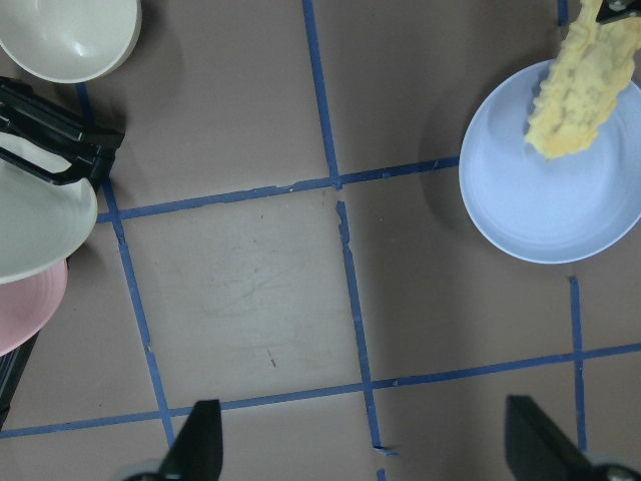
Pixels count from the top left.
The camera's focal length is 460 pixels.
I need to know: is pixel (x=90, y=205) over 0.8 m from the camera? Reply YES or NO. NO
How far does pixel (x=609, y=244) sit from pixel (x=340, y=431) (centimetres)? 35.9
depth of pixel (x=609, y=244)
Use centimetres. 46.8
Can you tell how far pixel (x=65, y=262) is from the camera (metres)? 0.460
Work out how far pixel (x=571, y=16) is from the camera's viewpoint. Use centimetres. 44.7
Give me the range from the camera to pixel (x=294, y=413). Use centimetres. 54.3
